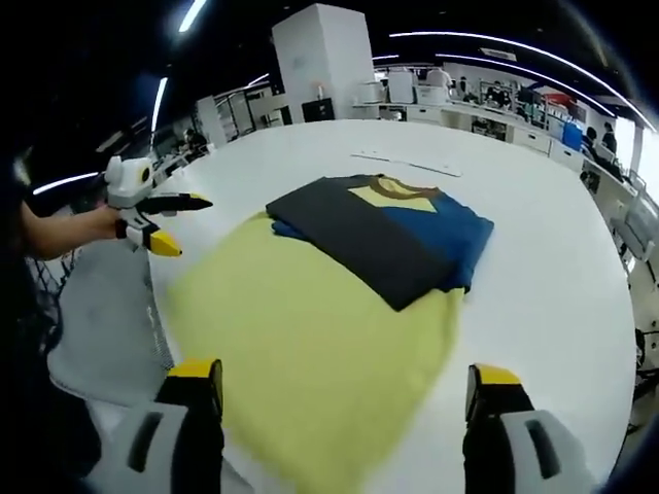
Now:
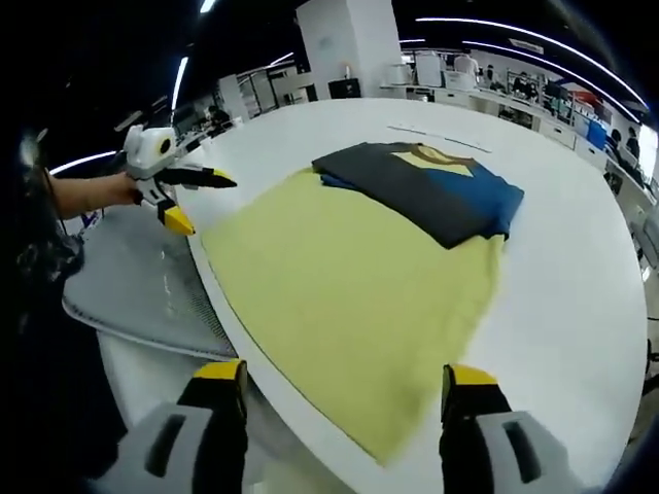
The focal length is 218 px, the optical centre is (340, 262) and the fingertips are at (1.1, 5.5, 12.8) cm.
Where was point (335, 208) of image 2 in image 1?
[285, 263]
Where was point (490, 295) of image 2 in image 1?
[444, 362]
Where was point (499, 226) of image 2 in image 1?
[460, 276]
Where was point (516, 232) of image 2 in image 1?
[482, 276]
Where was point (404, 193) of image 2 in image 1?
[355, 243]
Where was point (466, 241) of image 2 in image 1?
[421, 298]
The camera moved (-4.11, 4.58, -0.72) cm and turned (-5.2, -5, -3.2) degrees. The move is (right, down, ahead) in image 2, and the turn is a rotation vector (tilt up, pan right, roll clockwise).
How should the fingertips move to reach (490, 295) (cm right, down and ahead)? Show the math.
In image 1: (444, 362)
Lens distortion: too large to triangulate
Depth ≈ 16.4 cm
Right of the camera ≈ 13.9 cm
Down from the camera ≈ 3.1 cm
Offset = (right, down, depth) − fingertips = (13.9, 3.1, 16.4) − (1.1, 5.5, 12.8) = (12.8, -2.4, 3.6) cm
If I closed now, would that point be between the fingertips? no
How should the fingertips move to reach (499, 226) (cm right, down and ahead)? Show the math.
In image 1: (460, 276)
Lens distortion: too large to triangulate
Depth ≈ 20.4 cm
Right of the camera ≈ 18.9 cm
Down from the camera ≈ -4.2 cm
Offset = (right, down, depth) − fingertips = (18.9, -4.2, 20.4) − (1.1, 5.5, 12.8) = (17.8, -9.7, 7.6) cm
If I closed now, would that point be between the fingertips? no
